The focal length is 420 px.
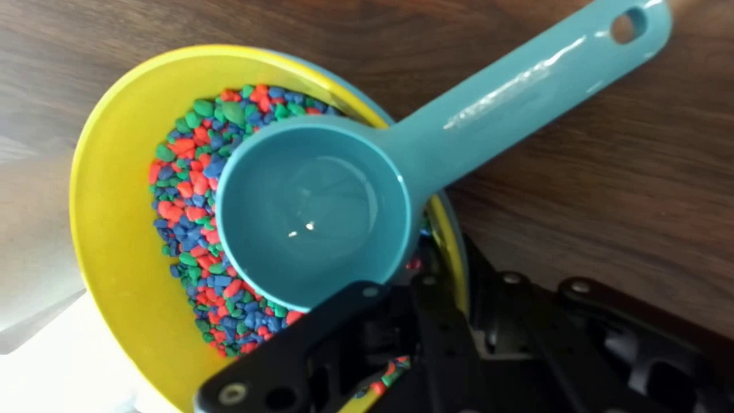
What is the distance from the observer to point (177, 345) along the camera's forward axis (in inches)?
8.27

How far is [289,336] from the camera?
0.327 ft

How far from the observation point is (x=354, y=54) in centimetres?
19.6

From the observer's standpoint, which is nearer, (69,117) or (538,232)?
(538,232)

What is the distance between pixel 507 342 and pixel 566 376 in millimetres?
32

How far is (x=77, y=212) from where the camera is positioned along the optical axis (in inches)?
7.10

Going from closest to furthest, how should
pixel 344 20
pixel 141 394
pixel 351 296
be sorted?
pixel 351 296 < pixel 344 20 < pixel 141 394

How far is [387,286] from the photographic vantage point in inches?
4.83

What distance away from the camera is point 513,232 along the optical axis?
0.197 m

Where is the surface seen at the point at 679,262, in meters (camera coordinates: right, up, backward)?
(0.131, -0.023, -0.178)

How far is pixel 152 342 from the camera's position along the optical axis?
205mm

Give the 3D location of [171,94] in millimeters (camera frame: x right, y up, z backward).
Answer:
(-77, 45, -165)

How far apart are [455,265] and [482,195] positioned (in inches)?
2.79

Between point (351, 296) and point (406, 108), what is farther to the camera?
point (406, 108)

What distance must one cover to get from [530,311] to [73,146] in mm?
292

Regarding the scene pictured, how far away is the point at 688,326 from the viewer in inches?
4.10

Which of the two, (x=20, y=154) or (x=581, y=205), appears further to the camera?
(x=20, y=154)

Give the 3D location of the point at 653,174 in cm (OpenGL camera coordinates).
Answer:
(11.6, 1.4, -17.1)

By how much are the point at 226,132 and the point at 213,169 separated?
0.056 feet

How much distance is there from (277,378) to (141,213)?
151mm

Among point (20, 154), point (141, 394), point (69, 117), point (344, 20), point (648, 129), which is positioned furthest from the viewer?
point (141, 394)

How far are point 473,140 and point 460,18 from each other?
3.23 inches

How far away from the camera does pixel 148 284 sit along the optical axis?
0.208 m
